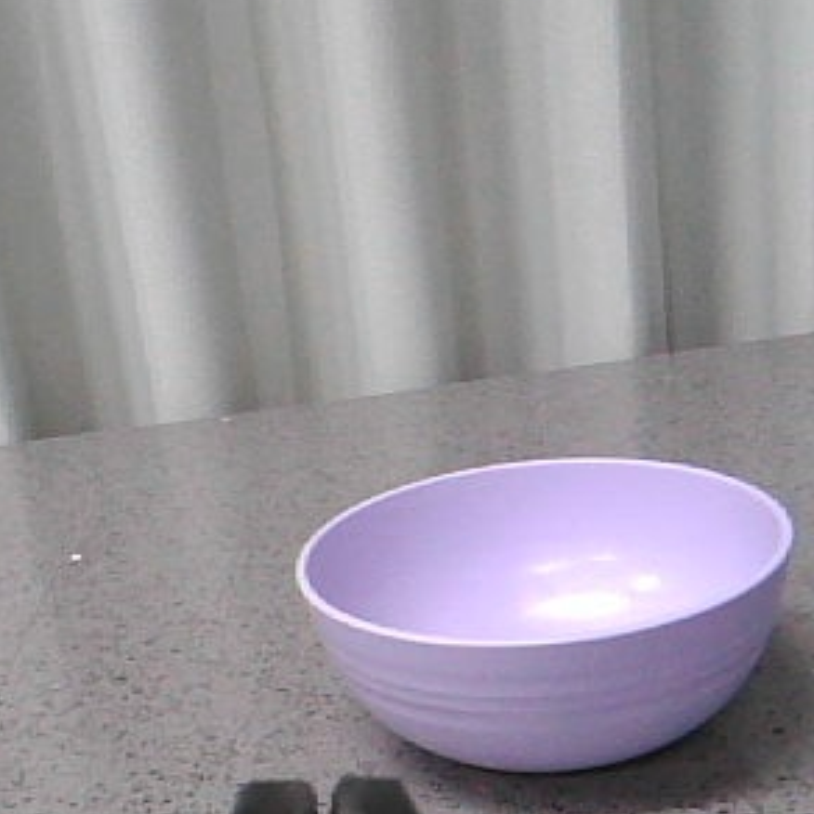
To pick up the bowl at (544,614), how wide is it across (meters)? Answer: About 0.117m.
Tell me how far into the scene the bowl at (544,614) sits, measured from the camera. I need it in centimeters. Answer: About 43.9cm.
